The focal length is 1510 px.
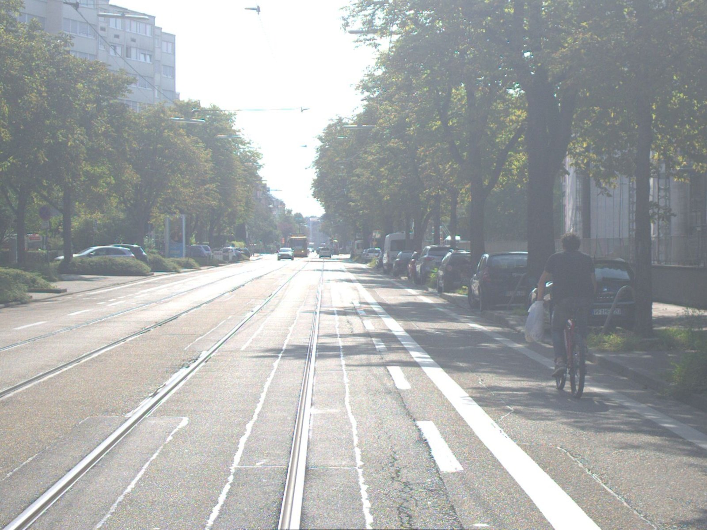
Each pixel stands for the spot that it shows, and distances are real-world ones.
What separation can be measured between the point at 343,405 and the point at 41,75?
96.4 ft

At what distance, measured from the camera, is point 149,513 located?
8617 millimetres

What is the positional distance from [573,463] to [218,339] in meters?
14.0

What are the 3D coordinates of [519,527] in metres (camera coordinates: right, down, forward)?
(0.90, 1.42, 8.24)

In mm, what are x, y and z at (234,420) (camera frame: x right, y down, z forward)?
(-1030, 1340, 13157)

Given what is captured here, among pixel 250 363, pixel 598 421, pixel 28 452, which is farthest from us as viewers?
pixel 250 363

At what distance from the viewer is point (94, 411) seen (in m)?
13.6

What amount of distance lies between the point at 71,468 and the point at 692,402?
26.4ft

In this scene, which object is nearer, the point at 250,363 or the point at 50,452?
the point at 50,452

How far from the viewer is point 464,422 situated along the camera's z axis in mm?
13062

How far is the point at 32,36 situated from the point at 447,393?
30.9 metres

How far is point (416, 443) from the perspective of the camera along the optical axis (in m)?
11.7

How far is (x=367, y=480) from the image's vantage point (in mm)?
9890

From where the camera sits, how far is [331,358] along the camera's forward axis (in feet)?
67.2

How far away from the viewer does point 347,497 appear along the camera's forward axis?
30.3 ft

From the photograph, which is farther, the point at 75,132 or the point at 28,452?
the point at 75,132

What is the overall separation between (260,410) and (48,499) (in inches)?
195

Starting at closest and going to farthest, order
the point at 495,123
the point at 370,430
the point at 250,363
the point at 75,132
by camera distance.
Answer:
the point at 370,430, the point at 250,363, the point at 495,123, the point at 75,132

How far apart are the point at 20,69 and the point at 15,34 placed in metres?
1.04

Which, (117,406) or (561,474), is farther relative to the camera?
(117,406)

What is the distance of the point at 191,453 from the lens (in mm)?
11126

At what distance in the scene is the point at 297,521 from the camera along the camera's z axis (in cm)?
847

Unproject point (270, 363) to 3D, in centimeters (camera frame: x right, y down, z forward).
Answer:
(-107, 126, 1950)
